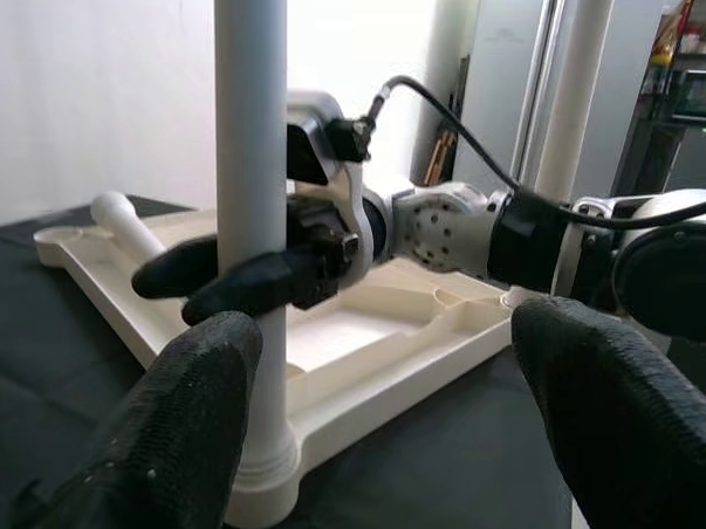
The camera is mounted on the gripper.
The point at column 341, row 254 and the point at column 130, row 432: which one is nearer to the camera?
The point at column 130, row 432.

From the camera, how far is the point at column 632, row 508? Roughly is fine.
Approx. 7 centimetres.

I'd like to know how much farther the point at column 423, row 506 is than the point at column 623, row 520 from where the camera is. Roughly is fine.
Approx. 23 centimetres.

